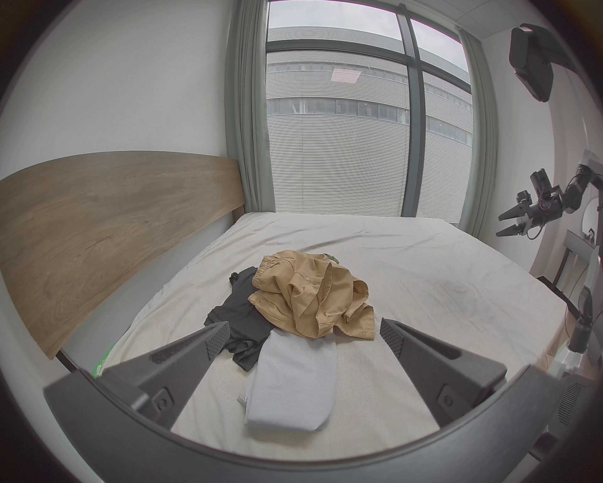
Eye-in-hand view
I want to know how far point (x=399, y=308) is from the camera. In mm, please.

420 millimeters

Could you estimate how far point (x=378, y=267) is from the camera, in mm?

622 millimeters

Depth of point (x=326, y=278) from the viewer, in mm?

406 millimeters

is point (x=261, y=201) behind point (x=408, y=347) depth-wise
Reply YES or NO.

YES

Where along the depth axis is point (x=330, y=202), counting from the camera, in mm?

1491 millimeters

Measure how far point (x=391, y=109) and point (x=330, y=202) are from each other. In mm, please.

1110 millimeters

